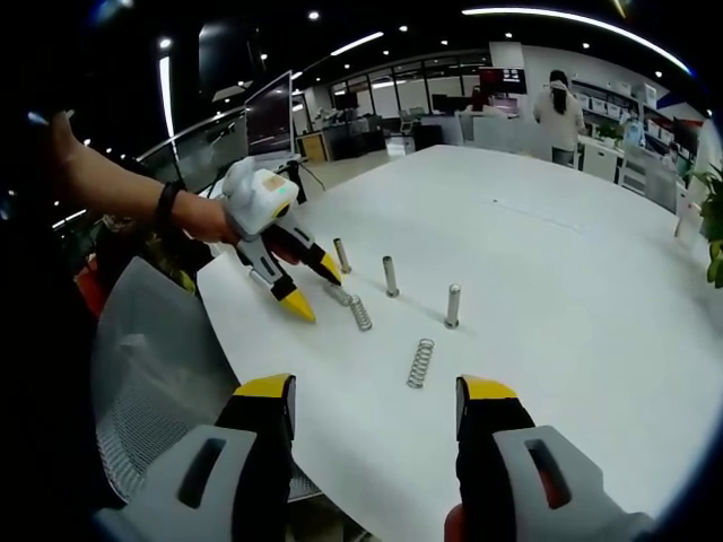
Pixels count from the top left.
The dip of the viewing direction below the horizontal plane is 38°.
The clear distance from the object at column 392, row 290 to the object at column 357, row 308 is 1.4 inches.
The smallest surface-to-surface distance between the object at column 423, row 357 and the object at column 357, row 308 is 2.5 inches.
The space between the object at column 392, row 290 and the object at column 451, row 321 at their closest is 3.1 inches.
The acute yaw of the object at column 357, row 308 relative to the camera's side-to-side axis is 71°.
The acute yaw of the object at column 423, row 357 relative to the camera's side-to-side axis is 65°.
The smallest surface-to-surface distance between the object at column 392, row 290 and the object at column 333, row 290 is 1.9 inches.
